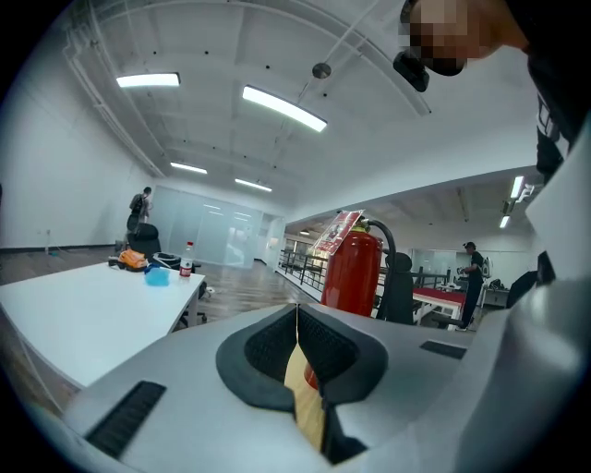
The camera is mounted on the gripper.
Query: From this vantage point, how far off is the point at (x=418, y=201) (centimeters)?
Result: 376.8 centimeters
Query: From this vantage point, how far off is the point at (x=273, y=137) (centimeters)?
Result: 318.7 centimeters
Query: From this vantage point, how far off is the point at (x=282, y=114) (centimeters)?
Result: 240.5 centimeters
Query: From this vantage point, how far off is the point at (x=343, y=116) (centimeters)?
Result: 216.6 centimeters
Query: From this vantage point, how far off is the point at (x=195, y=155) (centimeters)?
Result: 395.6 centimeters
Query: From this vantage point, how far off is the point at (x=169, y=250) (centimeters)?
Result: 393.2 centimeters
